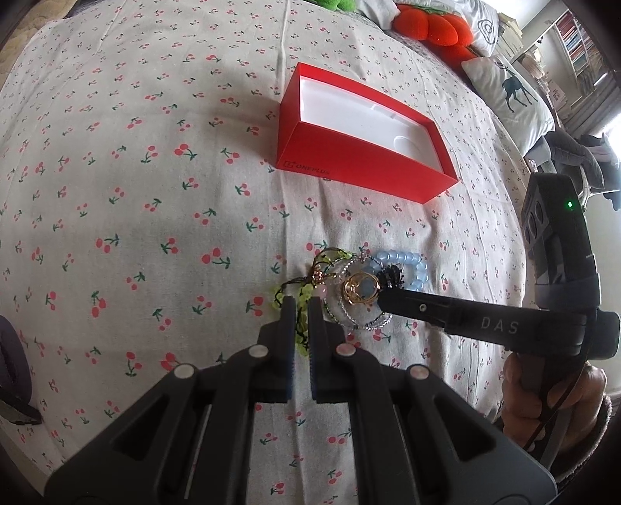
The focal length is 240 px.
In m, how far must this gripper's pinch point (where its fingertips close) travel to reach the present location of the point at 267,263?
0.044

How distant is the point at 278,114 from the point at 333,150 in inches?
3.34

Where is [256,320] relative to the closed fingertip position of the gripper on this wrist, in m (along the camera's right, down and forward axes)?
(-0.028, 0.014, 0.016)

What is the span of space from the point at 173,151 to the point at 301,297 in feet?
0.477

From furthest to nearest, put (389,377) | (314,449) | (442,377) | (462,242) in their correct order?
(462,242)
(442,377)
(314,449)
(389,377)

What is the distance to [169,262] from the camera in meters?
0.137

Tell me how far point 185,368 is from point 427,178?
23.5 centimetres

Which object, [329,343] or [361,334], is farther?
[361,334]

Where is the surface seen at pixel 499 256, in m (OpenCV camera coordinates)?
(0.324, 0.020, 0.288)

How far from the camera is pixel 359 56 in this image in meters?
0.289

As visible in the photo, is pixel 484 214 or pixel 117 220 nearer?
pixel 117 220

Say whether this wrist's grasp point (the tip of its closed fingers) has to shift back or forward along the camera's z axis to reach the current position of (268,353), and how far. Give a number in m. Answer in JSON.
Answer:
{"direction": "back", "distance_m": 0.054}

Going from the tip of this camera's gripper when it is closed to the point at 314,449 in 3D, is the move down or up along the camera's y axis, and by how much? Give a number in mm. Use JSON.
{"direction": "down", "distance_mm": 111}

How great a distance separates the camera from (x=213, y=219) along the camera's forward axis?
0.505 feet

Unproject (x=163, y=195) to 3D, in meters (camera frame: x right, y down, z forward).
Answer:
(-0.095, -0.034, 0.145)

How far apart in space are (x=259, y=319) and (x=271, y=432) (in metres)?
0.080

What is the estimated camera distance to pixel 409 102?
12.86 inches

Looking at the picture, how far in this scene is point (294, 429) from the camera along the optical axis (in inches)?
4.92

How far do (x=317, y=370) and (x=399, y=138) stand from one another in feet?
0.771

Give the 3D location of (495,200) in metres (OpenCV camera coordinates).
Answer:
(0.373, -0.083, 0.338)

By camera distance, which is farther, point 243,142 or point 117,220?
point 243,142

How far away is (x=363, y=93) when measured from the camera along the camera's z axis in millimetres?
204

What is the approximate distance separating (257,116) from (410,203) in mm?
182

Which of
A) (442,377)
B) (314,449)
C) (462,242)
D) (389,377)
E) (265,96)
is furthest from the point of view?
(462,242)

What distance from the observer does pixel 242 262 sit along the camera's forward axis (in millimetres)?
155

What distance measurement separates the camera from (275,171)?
0.191m

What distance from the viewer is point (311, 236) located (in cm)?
18.3
